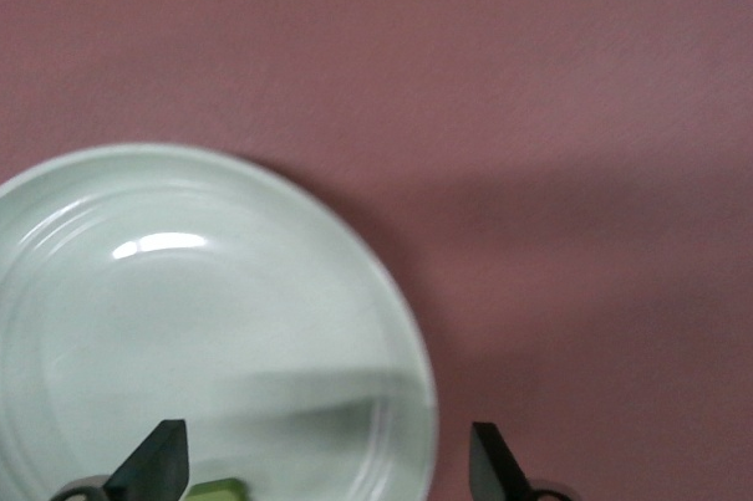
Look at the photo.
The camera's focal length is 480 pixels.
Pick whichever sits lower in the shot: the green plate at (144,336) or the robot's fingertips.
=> The robot's fingertips
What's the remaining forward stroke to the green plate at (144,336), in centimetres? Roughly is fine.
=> Approximately 3 cm
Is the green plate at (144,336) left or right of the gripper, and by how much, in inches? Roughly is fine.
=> Left: 3 in
